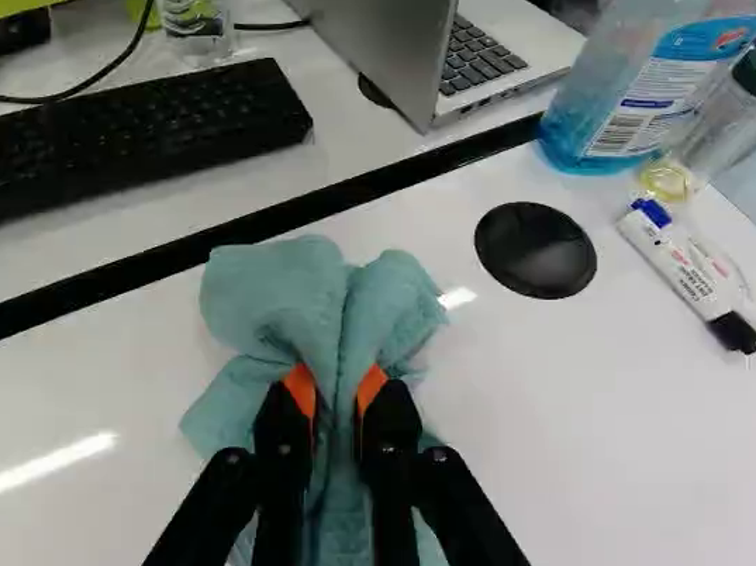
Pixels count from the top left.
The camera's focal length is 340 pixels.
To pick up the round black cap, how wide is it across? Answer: About 93 mm
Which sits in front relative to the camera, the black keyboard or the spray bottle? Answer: The spray bottle
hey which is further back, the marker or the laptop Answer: The laptop
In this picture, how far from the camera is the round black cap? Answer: About 255 mm
